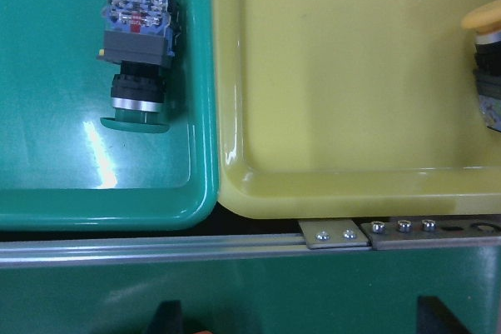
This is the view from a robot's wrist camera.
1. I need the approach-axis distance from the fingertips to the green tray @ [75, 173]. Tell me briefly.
Roughly 98 mm ahead of the tips.
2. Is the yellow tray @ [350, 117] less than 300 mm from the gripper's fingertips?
yes
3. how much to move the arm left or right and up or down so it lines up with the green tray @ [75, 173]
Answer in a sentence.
Translate 138 mm left and 43 mm up.
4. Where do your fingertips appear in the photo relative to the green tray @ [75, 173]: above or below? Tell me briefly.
In the photo, the fingertips are below the green tray @ [75, 173].
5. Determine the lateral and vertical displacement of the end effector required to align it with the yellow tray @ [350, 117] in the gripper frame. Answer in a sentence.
You'd move 42 mm right and 80 mm up.
